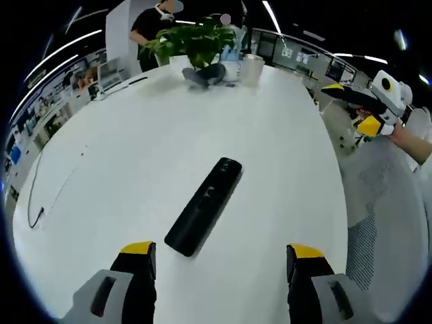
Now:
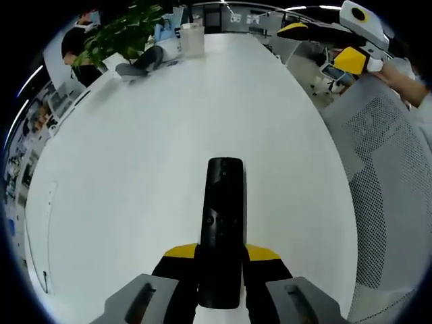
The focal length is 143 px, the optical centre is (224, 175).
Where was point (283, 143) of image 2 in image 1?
[305, 177]
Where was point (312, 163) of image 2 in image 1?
[322, 197]
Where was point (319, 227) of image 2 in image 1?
[317, 242]
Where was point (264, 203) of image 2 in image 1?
[282, 213]
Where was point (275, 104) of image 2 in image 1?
[305, 147]
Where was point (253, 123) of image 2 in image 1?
[286, 157]
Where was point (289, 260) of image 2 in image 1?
hidden
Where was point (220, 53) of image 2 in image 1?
[270, 89]
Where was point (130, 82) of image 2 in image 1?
[190, 87]
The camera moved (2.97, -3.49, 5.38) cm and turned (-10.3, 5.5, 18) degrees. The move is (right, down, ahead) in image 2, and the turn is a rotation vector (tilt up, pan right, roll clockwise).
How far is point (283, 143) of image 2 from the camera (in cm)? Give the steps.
In image 1: (305, 177)
Lens distortion: too large to triangulate
Depth by eye ≈ 17.9 cm
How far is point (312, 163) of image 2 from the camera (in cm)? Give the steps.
In image 1: (322, 197)
Lens distortion: too large to triangulate
Depth by eye ≈ 16.5 cm
